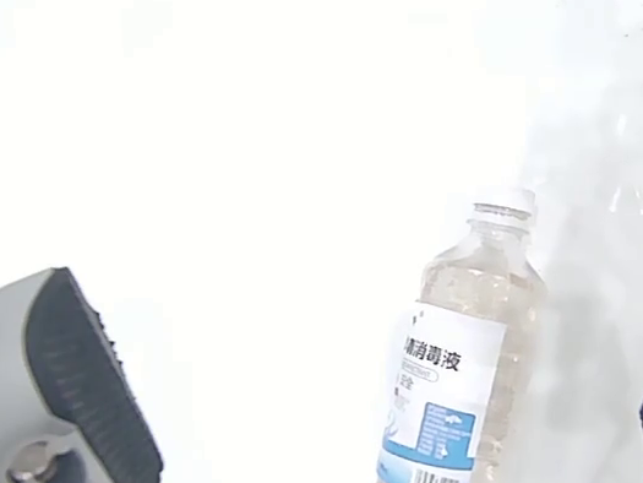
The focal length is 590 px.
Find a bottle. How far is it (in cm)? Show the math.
Position in the image: (464, 370)
Opposite edges: (401, 354), (525, 383)
Size in pixels = √((525 - 401)² + (383 - 354)²) = 127 px
Real size ≈ 6.2 cm
Distance from the camera = focal length · real size / size in pixels = 590 · 6.2 / 127 = 28.8 cm
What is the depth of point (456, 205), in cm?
33.6
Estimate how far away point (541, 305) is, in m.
0.329
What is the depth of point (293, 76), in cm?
34.3
